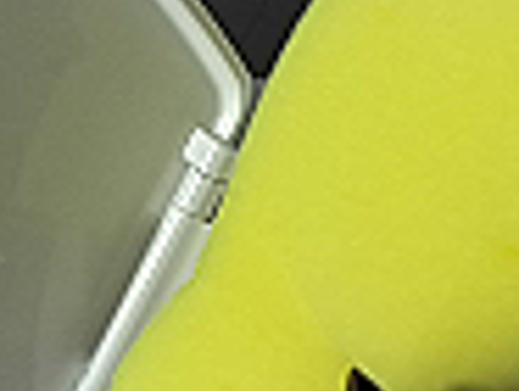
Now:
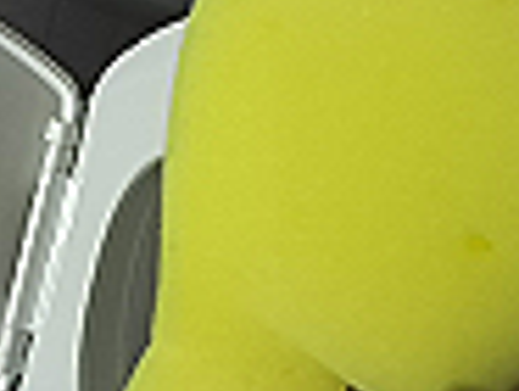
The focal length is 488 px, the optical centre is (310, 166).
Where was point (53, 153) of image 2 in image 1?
[190, 180]
